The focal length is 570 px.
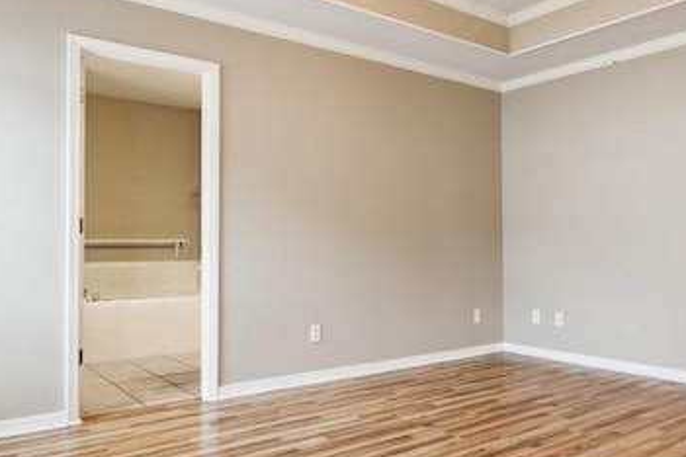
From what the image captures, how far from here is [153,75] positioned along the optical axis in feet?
18.6

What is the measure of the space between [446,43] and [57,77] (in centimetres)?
271

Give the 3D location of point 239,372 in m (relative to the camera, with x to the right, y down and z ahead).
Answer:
(-0.71, 1.02, 4.03)

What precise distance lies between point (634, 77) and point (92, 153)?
18.6 feet

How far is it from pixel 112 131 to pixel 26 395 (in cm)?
427

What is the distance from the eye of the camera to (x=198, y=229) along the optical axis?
295 inches

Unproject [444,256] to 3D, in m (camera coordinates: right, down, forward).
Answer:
(0.94, 0.27, 5.14)

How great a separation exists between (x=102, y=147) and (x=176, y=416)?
432 cm

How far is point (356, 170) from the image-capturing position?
4676 mm

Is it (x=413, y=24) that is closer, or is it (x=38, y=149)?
(x=38, y=149)

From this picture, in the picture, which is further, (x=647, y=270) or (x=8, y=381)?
(x=647, y=270)

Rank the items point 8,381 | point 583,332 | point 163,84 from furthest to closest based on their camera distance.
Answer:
point 163,84, point 583,332, point 8,381

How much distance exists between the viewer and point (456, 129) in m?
5.30

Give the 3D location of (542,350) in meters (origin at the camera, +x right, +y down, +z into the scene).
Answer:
(1.87, 1.15, 5.13)

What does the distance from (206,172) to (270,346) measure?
4.26 feet

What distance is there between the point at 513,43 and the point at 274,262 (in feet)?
8.69

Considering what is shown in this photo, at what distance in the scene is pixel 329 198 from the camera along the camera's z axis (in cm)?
451

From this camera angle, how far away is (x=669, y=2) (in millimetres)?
3650

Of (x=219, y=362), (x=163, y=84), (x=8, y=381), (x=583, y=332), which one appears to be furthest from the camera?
(x=163, y=84)

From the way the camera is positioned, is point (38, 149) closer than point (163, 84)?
Yes

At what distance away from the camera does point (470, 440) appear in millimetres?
2946

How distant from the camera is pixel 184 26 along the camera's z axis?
3.96m

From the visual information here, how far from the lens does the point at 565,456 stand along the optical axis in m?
2.66
